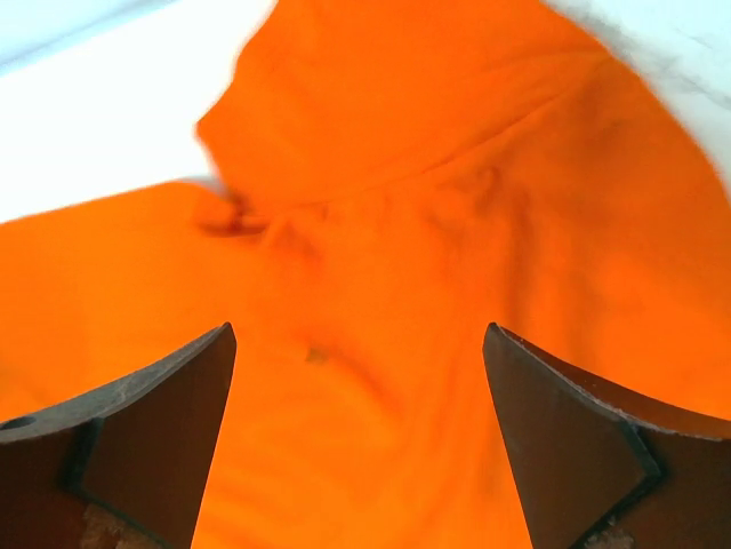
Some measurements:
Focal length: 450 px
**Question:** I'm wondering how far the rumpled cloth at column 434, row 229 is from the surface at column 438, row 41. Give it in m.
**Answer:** roughly 0.088m

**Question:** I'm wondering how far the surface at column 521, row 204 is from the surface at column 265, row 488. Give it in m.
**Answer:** roughly 0.234m

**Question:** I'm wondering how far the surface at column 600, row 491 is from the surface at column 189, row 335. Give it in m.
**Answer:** roughly 0.273m

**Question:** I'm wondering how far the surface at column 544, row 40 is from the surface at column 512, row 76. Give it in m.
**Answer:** roughly 0.020m

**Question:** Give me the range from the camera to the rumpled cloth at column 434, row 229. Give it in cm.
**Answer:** roughly 22.1cm

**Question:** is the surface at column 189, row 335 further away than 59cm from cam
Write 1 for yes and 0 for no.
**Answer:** 0

